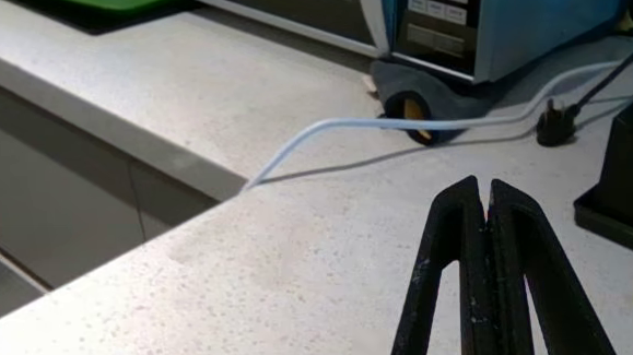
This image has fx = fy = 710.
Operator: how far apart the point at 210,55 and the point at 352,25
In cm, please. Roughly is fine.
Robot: Close to 18 cm.
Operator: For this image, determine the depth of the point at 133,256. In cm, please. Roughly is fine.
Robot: The depth is 52 cm.
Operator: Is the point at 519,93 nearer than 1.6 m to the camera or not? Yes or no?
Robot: Yes
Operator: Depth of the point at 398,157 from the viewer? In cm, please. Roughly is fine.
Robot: It's roughly 62 cm from the lens.
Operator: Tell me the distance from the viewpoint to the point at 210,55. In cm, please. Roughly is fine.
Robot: Maybe 85 cm.
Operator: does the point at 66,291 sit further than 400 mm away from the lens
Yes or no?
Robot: Yes
